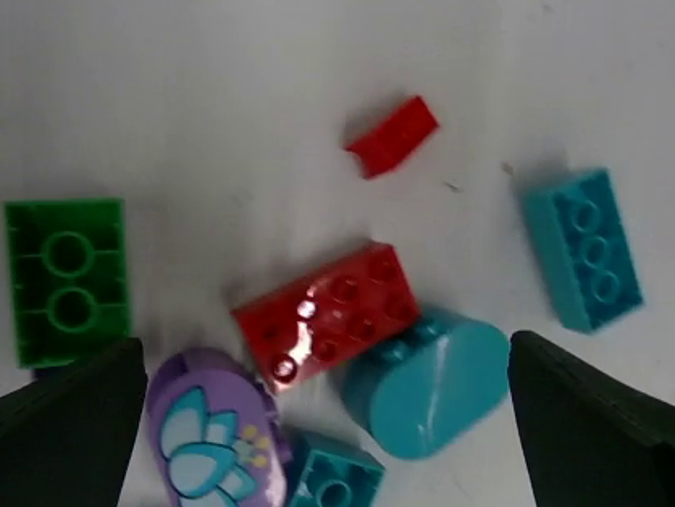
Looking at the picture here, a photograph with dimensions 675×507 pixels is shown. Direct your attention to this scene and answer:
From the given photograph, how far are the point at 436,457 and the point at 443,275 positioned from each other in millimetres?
79

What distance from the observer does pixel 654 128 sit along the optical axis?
0.29 metres

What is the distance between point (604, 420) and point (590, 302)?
18.9 centimetres

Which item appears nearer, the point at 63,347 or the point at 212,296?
the point at 63,347

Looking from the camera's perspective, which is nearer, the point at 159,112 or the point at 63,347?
the point at 63,347

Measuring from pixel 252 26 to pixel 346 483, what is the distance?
0.17 metres

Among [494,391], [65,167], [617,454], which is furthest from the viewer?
[494,391]

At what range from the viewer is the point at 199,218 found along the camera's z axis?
23.4 cm

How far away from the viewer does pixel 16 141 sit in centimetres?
21.4

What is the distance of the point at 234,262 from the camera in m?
0.24

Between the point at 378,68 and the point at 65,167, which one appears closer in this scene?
the point at 65,167

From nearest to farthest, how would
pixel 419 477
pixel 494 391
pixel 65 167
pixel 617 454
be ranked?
pixel 617 454 < pixel 65 167 < pixel 494 391 < pixel 419 477

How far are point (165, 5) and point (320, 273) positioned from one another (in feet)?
0.36

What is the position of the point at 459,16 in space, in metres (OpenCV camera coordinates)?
(0.050, -0.096, 0.260)

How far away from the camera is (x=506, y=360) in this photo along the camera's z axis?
243 millimetres

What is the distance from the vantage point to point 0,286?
21.5 centimetres

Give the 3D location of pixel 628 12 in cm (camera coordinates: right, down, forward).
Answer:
(13.1, -10.9, 28.5)

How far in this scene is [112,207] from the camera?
7.62 inches

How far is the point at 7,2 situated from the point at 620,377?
29.5 cm

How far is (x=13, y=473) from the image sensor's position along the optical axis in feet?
0.30

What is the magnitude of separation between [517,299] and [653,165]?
0.09 m

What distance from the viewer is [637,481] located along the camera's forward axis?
3.19 inches

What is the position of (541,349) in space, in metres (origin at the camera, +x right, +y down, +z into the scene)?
(0.041, 0.019, 0.127)
